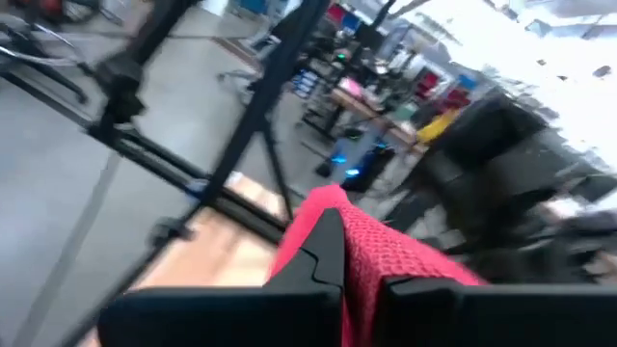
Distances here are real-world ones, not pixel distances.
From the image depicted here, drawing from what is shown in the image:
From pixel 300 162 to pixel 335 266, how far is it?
267.6cm

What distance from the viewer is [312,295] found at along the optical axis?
1.40 inches

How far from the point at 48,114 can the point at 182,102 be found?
0.91 meters

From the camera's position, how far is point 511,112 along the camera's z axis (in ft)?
0.90

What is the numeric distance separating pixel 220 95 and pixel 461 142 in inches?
107.75

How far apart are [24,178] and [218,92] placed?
1.81 metres

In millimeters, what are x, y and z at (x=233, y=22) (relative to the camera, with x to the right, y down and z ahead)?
(-1129, -2283, 4782)

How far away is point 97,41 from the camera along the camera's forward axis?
2.22 metres

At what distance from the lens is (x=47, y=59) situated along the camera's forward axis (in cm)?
162.6

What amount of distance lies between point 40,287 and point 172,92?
1.70 metres

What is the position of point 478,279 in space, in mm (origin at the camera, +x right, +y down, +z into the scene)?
(132, 83, 241)

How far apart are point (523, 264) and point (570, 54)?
5.18 m

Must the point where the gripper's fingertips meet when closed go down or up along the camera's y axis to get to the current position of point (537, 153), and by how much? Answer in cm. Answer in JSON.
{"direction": "up", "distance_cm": 3.2}

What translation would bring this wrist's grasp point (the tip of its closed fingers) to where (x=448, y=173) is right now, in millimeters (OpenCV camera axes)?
(124, -17, 190)

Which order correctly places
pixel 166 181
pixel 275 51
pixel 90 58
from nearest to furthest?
pixel 275 51 < pixel 166 181 < pixel 90 58

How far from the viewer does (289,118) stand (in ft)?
11.24

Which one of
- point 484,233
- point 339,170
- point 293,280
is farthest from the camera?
point 339,170

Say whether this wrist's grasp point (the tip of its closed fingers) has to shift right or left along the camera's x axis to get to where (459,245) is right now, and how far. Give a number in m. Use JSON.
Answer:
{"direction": "right", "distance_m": 0.113}

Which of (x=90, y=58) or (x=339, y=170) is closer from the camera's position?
(x=90, y=58)

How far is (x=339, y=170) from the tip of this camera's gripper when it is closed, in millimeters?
2613

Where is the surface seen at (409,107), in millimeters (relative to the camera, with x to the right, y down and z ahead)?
(705, -447, 2175)

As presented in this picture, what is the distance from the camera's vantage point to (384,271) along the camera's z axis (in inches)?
2.51

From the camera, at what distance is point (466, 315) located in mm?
35

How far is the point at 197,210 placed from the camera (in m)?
0.61

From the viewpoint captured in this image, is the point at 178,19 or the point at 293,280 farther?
the point at 178,19

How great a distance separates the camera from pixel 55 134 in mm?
1457
